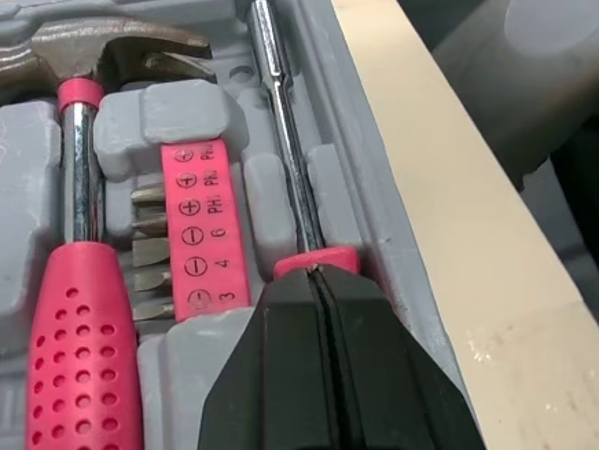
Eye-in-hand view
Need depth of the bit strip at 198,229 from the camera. 12.4 cm
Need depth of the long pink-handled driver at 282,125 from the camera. 14.8 cm
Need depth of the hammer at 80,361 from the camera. 10.5 cm
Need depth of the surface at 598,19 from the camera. 26.1 cm
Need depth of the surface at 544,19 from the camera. 27.6 cm
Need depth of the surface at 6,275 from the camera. 11.8 cm
